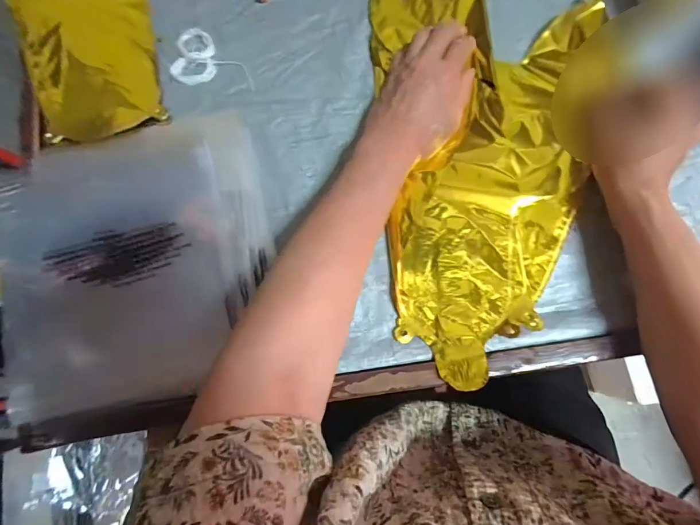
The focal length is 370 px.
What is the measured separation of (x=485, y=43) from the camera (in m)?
0.388

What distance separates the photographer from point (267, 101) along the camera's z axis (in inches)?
15.32

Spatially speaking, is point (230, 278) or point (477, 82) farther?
point (477, 82)

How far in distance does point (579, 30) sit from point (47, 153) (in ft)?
1.841

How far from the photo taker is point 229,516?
165mm

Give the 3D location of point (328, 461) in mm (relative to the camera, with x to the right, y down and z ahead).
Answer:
(-14, 127, 234)

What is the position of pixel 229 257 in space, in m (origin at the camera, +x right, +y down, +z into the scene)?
(-0.111, -0.004, 0.338)

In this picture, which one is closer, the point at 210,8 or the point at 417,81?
the point at 417,81

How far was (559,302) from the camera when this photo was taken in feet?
1.109

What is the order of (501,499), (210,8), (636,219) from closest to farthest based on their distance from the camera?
(501,499) → (636,219) → (210,8)

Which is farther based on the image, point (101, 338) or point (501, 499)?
point (101, 338)

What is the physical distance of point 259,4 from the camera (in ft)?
1.340

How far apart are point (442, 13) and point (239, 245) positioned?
33.1 centimetres

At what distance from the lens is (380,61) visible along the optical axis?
38.9 centimetres

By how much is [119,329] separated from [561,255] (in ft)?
1.631

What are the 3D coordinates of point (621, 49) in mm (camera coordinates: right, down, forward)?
(281, -221, 380)

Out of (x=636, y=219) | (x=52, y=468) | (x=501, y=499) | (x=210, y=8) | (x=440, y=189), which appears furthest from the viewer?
(x=52, y=468)

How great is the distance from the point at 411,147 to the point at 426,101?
44 millimetres

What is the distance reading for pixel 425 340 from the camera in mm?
329

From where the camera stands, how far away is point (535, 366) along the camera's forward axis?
0.318 metres

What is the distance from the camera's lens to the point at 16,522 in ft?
2.676

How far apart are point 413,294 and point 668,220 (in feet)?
0.684
